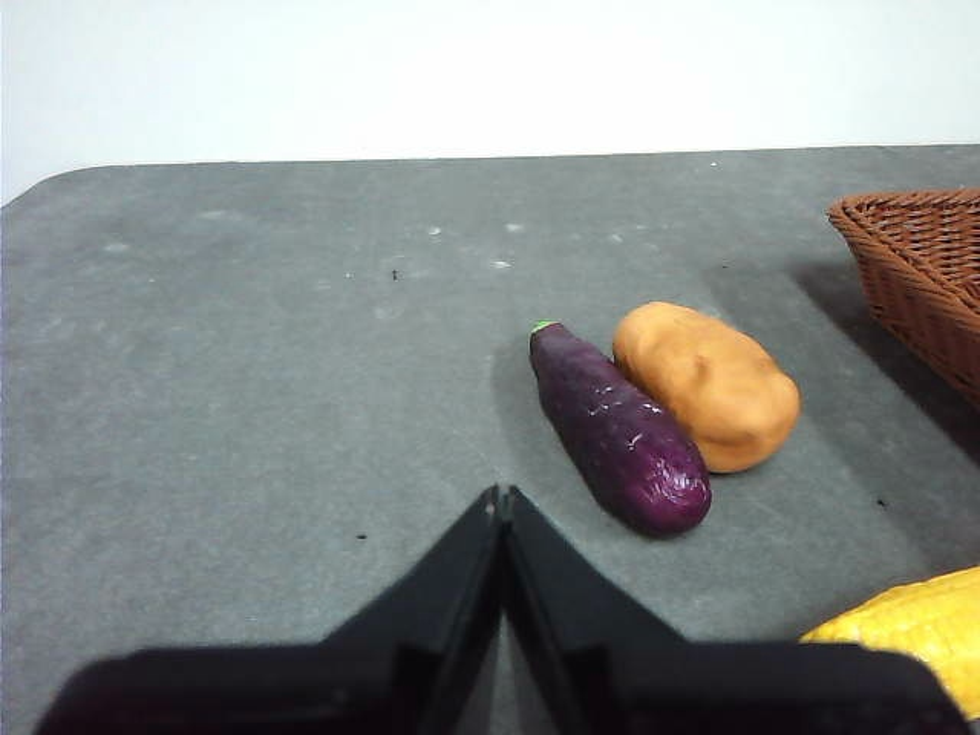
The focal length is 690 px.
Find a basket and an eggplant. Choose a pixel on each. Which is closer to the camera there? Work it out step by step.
Basket: at (927, 297), depth ≈ 34.3 cm
Eggplant: at (640, 467), depth ≈ 26.8 cm
Compare the depths: 26.8 < 34.3
Answer: eggplant
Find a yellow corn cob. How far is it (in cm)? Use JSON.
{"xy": [927, 620], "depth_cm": 20.7}
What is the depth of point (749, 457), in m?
0.299
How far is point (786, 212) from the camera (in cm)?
59.7
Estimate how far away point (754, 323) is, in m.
0.437
